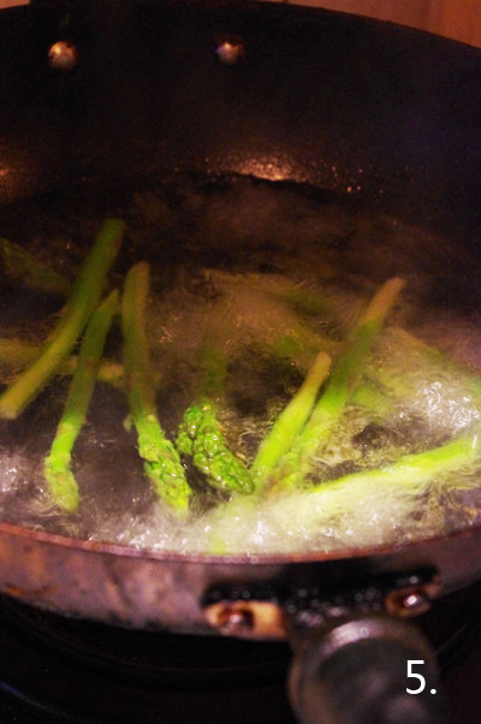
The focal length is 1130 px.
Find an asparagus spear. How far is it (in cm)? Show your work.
Pixel: (146, 397)
Edge pixels: (131, 267), (179, 515)
Size in pixels = sqrt((179 - 131)^2 + (515 - 267)^2) = 253 px
Actual size: about 10.5 cm
Distance from the camera = focal length * actual size / size in pixels = 1130 * 10.5 / 253 = 46.9 cm
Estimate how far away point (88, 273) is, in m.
0.538
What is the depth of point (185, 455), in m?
0.461
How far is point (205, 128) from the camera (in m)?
0.622
